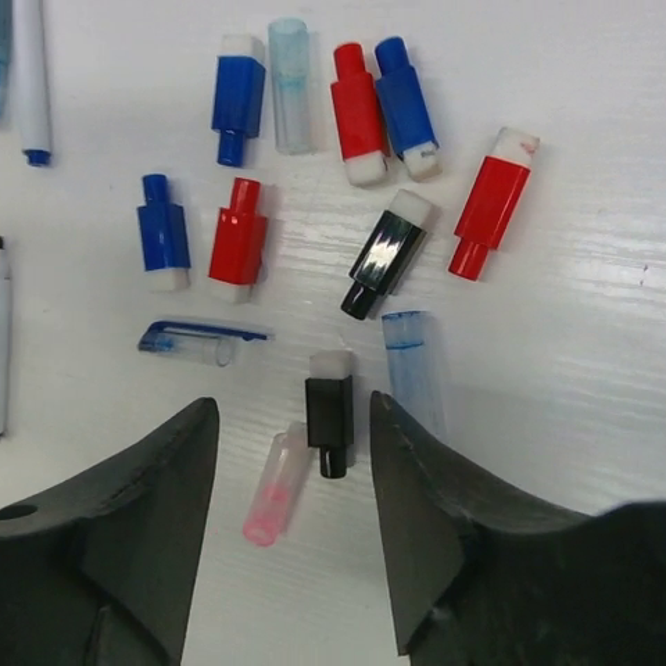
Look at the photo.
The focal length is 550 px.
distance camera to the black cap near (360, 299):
17 cm
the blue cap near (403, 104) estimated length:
3 cm
